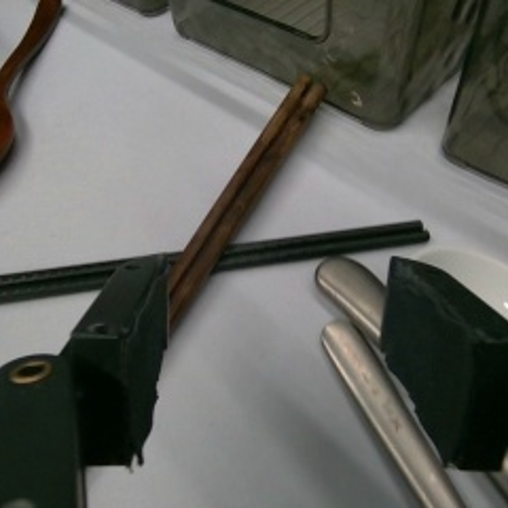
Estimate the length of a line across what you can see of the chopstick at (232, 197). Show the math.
Actual size ≈ 1.3 cm
Edges: (222, 190), (250, 209)
Size in pixels = sqrt((250 - 222)^2 + (209 - 190)^2) = 34 px
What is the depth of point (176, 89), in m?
0.239
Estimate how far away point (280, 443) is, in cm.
13.4
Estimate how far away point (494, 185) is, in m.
0.176
